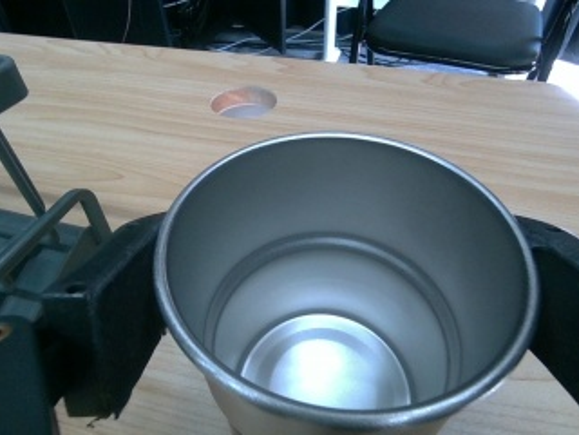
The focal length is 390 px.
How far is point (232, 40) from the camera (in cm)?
192.5
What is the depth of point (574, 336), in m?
0.070
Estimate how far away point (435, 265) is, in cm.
10.3
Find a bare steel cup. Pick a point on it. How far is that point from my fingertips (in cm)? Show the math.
Where the fingertips would meet: pixel (325, 240), depth ≈ 11.2 cm
Bare steel cup: pixel (346, 281), depth ≈ 12.6 cm
Forward = object depth − fingertip depth = 12.6 − 11.2 = 1.4 cm
Right of the fingertips ≈ 0.8 cm
Down from the fingertips ≈ 1.4 cm
Total distance = √(forward² + right² + down²) = √(1.4² + 0.8² + 1.4²) = 2.1 cm
